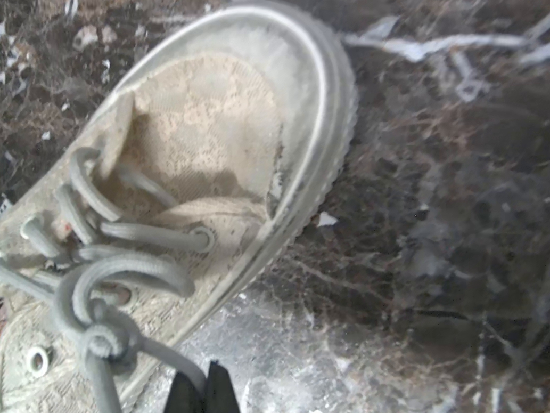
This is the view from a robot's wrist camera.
Compared to the point at 229,274, how much farther from the lens is the point at 391,37, in m? Answer in a sentence. -> How much farther the point at 391,37 is than the point at 229,274 from the camera: 0.044 meters.
How far from the camera would you say the point at 390,243 is, in m? Answer in a sentence. -> The distance from the camera to the point at 390,243 is 0.168 meters.
Judging by depth only, is the point at 182,314 nearer to the viewer than the point at 540,15? -> yes
